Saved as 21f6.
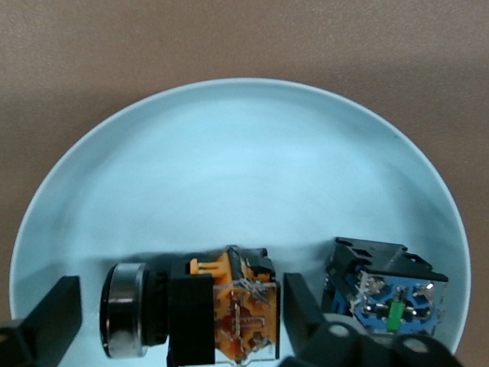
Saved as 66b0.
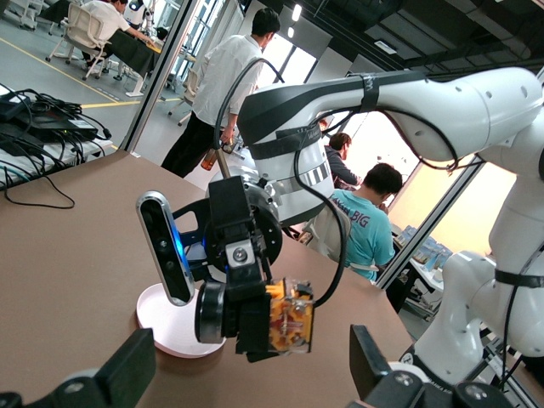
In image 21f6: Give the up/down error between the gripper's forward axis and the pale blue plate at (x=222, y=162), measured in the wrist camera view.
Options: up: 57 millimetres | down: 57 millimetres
up: 57 millimetres
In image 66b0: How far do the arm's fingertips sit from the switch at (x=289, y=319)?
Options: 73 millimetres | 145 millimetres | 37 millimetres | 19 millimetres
145 millimetres
